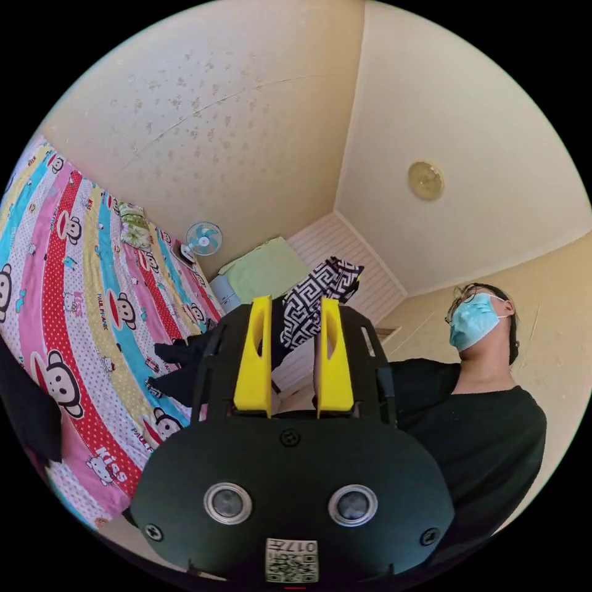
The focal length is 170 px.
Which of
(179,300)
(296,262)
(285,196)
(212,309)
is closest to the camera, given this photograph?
(179,300)

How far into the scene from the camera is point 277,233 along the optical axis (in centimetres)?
284.7

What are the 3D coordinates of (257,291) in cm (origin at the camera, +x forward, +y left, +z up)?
(269.0, 64.8, 17.5)

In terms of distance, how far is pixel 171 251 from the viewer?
54.64 inches

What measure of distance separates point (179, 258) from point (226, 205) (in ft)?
2.573

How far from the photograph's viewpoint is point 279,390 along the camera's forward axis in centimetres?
316.0

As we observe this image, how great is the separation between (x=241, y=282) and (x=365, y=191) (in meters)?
2.364

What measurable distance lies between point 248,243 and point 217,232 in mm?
1036

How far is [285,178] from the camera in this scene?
1.834 metres

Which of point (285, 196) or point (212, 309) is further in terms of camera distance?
point (285, 196)

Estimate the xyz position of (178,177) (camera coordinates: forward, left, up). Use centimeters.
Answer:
(104.1, 103.0, 107.2)

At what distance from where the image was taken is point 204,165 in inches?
43.72

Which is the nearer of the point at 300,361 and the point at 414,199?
the point at 414,199

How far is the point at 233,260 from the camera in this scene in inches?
106.60

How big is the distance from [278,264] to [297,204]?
1015mm

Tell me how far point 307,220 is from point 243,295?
1.776m

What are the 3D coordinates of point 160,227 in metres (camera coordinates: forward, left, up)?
(1.323, 1.385, 0.749)

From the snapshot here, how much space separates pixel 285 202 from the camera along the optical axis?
2.251 meters

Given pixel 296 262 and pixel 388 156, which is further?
pixel 296 262

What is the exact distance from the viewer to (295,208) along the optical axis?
2520 mm

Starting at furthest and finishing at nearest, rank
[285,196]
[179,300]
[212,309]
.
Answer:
[285,196]
[212,309]
[179,300]

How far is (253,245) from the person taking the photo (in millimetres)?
2730

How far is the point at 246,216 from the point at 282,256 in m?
0.960
